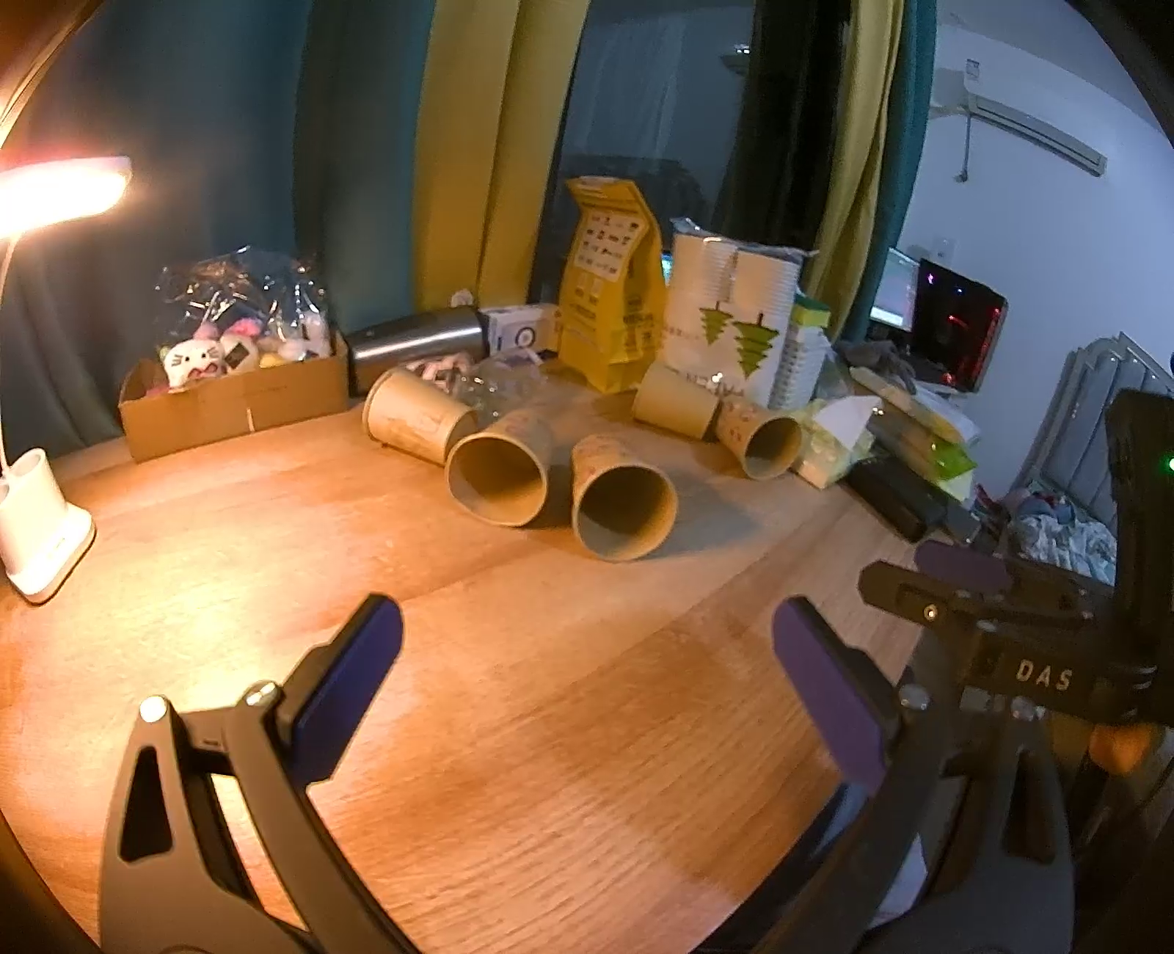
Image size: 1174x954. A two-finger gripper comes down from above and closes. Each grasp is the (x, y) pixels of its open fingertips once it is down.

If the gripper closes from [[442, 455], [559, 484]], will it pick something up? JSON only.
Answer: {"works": true}

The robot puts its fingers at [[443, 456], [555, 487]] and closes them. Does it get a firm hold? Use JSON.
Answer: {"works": true}

